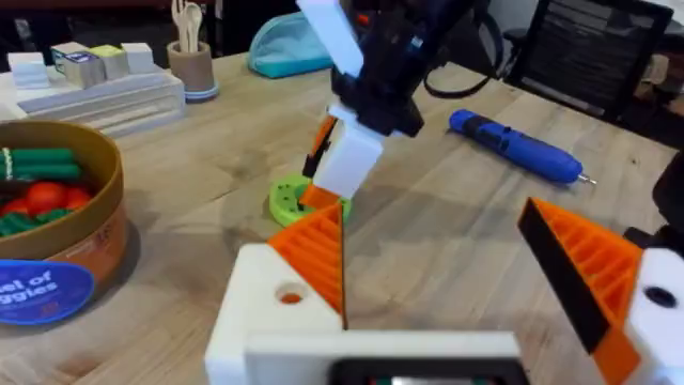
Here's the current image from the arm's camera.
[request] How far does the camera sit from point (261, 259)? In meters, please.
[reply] 0.119 m
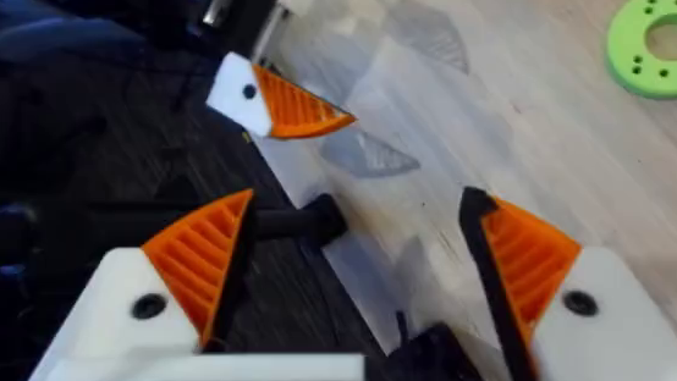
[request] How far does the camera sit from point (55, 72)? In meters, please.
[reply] 1.899 m
